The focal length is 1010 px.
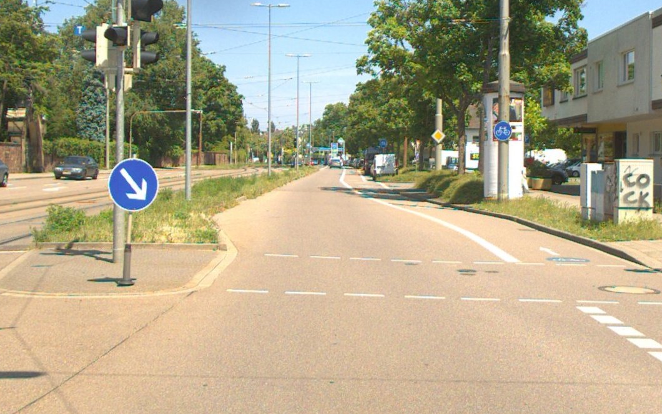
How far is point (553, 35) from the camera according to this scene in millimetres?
40700

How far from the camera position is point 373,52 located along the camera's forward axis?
4751cm

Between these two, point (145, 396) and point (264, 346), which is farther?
point (264, 346)

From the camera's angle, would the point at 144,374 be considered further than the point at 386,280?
No

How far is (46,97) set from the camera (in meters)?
70.3

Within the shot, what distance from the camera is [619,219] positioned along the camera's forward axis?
21.4m

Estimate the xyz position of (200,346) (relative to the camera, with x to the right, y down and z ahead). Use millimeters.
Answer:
(-1099, 1124, 8709)

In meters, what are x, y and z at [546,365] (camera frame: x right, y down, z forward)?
(1.73, 1.21, 8.07)

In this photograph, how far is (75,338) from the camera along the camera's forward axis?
898 centimetres

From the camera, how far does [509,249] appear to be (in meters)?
18.8

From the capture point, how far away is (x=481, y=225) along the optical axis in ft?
86.1

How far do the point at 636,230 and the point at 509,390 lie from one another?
539 inches

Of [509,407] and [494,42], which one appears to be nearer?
[509,407]

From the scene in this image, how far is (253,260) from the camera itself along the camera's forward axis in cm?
1578

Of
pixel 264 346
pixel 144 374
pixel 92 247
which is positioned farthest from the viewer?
pixel 92 247

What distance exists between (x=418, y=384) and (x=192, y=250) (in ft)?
31.7

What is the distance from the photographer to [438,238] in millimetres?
20923

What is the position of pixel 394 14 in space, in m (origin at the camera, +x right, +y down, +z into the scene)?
(3.19, -9.25, 50.50)

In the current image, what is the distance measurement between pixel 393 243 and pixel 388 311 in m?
8.79

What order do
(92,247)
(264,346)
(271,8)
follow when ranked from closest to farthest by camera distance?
1. (264,346)
2. (92,247)
3. (271,8)

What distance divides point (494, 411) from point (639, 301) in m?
6.22

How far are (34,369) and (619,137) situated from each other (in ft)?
154

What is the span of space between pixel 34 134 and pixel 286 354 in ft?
223
